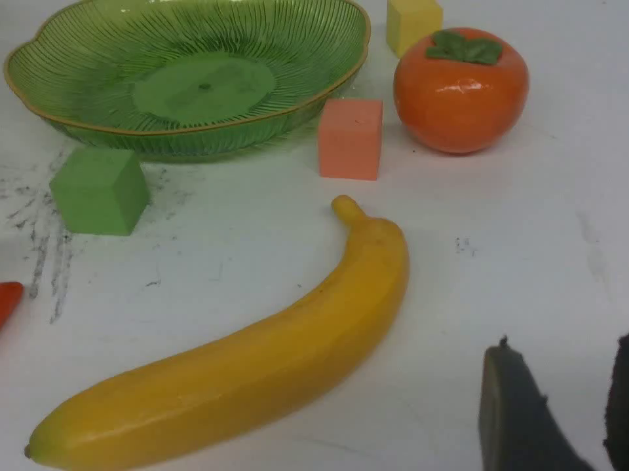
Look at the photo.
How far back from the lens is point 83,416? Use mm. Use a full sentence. Point 83,416 sits 216 mm from the camera.
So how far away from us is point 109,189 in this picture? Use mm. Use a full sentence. The distance from the camera to point 109,189 comes out to 312 mm.
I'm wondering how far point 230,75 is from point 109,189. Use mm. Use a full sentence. The segment joining point 109,189 and point 230,75 has a length of 185 mm.
